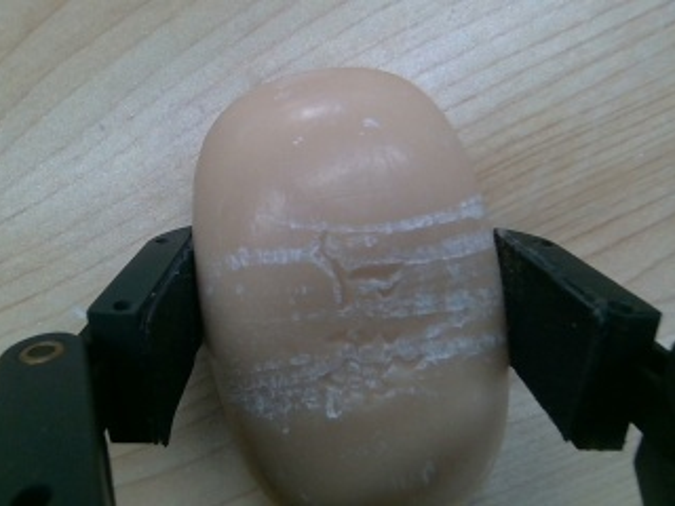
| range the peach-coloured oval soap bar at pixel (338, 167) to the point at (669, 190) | 3 in. |
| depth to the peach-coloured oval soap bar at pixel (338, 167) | 3 in. |
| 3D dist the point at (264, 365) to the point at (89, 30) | 3 in. |
